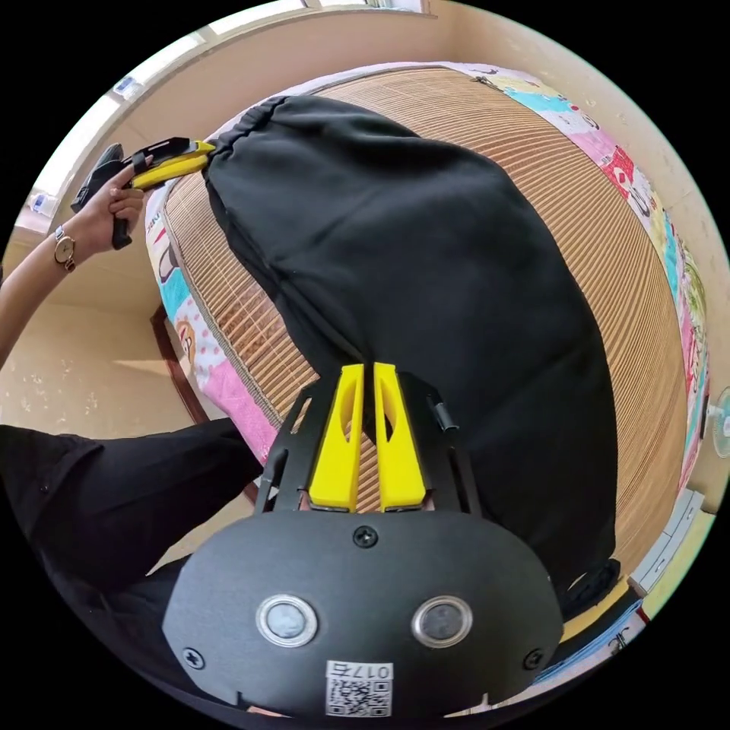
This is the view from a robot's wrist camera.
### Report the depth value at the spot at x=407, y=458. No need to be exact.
3 inches

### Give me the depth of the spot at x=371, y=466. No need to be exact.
8 inches

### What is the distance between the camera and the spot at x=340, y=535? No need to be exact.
2 inches

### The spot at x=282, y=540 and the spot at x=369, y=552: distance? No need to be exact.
1 inch

